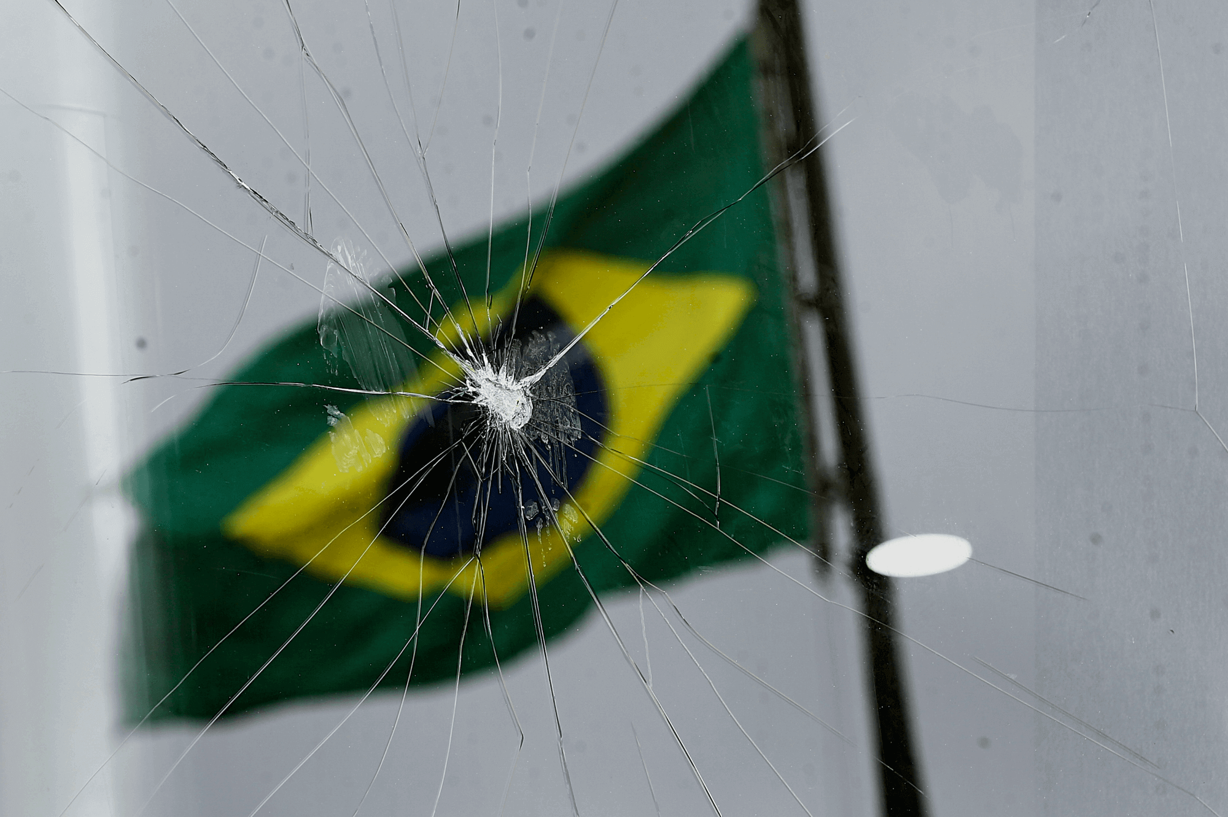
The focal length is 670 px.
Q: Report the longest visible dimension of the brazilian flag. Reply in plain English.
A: About 2.15 meters, I think.
